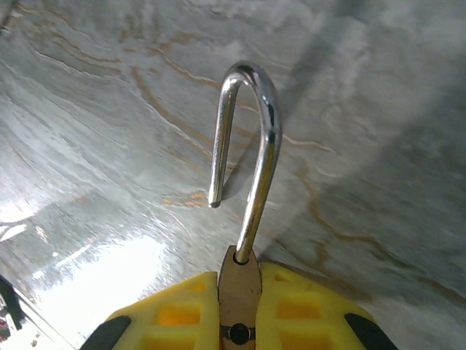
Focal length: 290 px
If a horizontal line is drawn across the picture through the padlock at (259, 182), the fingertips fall below it.
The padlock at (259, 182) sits 4.3cm from the gripper's fingertips.
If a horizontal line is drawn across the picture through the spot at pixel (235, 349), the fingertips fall above it.
